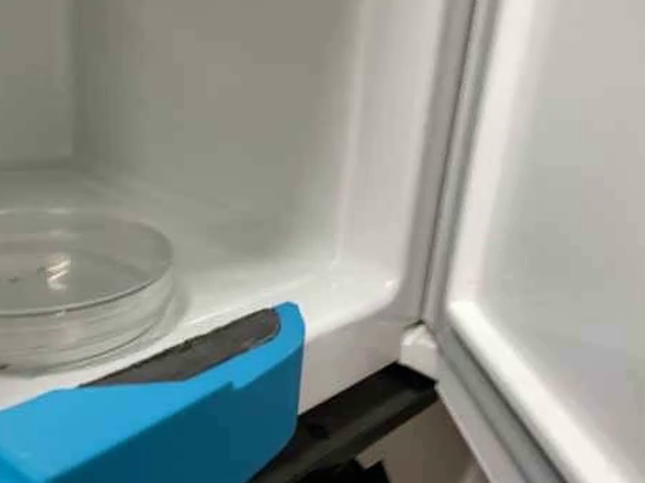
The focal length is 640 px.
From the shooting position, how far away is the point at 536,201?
0.204 meters

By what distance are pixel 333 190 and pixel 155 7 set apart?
132 millimetres

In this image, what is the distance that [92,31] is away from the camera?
1.092 ft

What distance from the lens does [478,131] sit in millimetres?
220

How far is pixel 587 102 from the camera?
7.25 inches

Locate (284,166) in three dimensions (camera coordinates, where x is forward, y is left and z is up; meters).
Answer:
(0.268, 0.016, 0.032)

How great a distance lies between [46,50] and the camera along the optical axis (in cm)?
33.9

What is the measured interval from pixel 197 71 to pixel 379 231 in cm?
11.9

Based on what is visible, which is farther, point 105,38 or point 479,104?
point 105,38

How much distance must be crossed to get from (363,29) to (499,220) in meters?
0.084

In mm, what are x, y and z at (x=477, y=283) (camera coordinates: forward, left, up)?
(231, -55, -15)

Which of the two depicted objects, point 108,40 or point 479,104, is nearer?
point 479,104

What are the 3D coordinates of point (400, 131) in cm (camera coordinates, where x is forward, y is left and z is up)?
(23.2, -2.8, 4.0)

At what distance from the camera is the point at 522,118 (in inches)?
8.24

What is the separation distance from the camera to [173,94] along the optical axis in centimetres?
30.5

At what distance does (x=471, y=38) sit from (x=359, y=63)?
0.043 metres

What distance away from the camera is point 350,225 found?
0.250m

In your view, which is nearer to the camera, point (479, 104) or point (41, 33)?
point (479, 104)

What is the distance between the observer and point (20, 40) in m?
0.328

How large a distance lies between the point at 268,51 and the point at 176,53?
0.059m

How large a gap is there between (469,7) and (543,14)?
23mm
